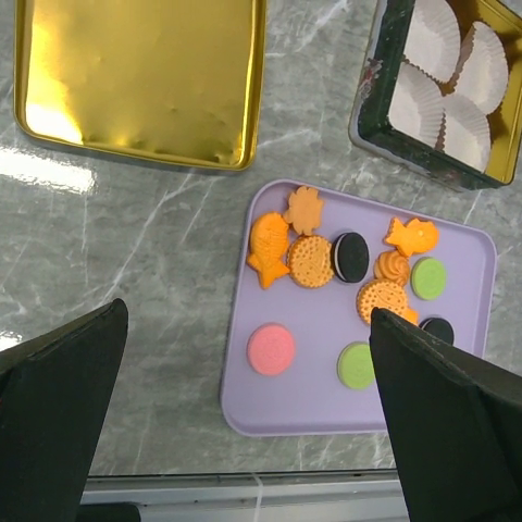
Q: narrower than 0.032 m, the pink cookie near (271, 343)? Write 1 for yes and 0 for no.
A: 0
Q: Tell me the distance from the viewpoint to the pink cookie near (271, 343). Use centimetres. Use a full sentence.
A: Seen from the camera, the pink cookie near (271, 343) lies at a depth of 36.8 cm.
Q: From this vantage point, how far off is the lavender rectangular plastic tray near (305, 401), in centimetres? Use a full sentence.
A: The lavender rectangular plastic tray near (305, 401) lies at roughly 39.1 cm from the camera.
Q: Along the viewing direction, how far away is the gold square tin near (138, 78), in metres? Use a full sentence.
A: Relative to the camera, the gold square tin near (138, 78) sits at a depth of 0.318 m.
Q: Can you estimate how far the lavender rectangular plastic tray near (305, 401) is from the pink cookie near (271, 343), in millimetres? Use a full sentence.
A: The pink cookie near (271, 343) and the lavender rectangular plastic tray near (305, 401) are 70 mm apart.
